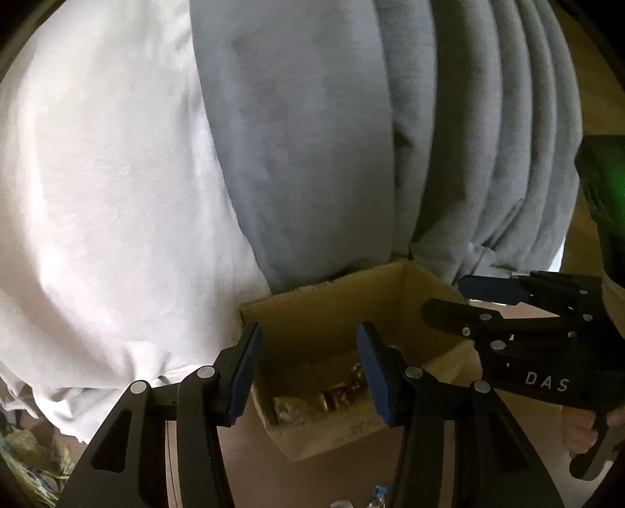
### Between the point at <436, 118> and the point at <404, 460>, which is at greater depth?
The point at <436, 118>.

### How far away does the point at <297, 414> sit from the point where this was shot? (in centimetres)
24.2 cm.

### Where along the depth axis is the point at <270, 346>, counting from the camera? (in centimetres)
29.2 cm.

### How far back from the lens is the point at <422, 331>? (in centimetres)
30.7 cm.

